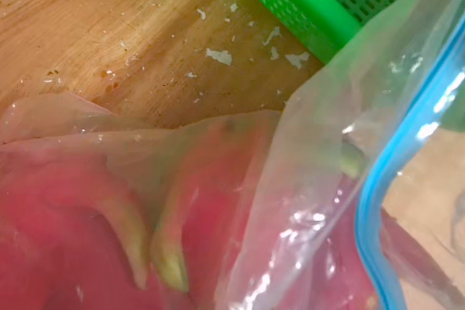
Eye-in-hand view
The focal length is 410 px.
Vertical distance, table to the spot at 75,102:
0 inches
